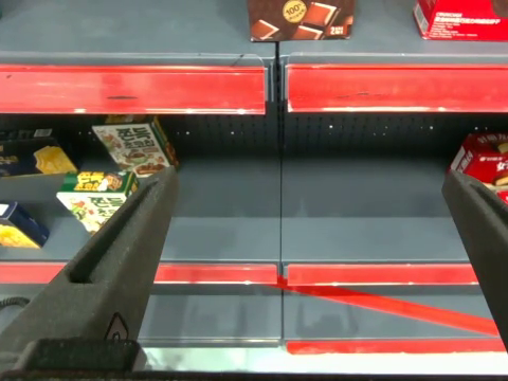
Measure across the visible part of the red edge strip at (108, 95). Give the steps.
Actual span ~ 3.9 cm
Edges: (108, 66), (108, 112)
Span in the image = 112 - 66 = 46 px
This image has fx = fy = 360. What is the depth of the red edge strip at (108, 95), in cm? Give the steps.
Distance from the camera = focal length * actual span / span in the image = 360 * 3.9 / 46 = 30.5 cm
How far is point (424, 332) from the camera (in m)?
0.94
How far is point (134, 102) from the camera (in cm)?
31.0
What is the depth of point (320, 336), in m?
0.93
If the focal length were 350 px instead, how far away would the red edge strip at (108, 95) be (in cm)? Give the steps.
Distance from the camera = focal length * actual span / span in the image = 350 * 3.9 / 46 = 29.7 cm
